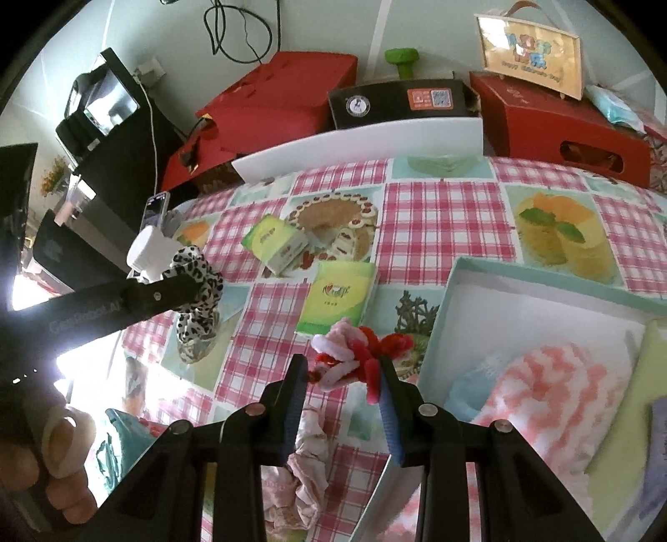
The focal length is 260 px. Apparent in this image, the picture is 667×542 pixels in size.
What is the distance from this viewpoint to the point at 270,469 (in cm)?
12.6

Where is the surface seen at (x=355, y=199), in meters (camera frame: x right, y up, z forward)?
(0.018, 0.100, 0.258)

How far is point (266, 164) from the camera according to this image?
377 mm

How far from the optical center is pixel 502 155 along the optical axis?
0.294m

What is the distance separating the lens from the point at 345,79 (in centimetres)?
32.5

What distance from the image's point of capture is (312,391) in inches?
6.96

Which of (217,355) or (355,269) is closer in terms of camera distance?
(355,269)

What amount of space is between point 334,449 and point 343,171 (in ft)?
0.958

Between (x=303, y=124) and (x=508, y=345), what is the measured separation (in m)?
0.359

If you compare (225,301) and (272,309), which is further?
(225,301)

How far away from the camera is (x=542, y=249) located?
0.533 feet

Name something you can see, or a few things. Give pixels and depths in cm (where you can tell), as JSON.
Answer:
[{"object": "pink-and-red fuzzy tie", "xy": [354, 355]}, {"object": "mint box", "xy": [542, 288], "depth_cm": 13.7}]

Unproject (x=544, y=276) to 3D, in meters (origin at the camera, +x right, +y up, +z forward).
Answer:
(0.138, 0.012, 0.130)

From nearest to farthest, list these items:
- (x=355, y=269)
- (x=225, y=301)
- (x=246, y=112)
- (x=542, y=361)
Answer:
(x=542, y=361), (x=355, y=269), (x=225, y=301), (x=246, y=112)

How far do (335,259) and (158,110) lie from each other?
0.746 meters

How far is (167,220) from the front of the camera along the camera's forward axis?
0.410 m

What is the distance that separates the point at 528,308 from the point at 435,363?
3.20 inches

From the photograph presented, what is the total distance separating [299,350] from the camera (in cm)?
19.8
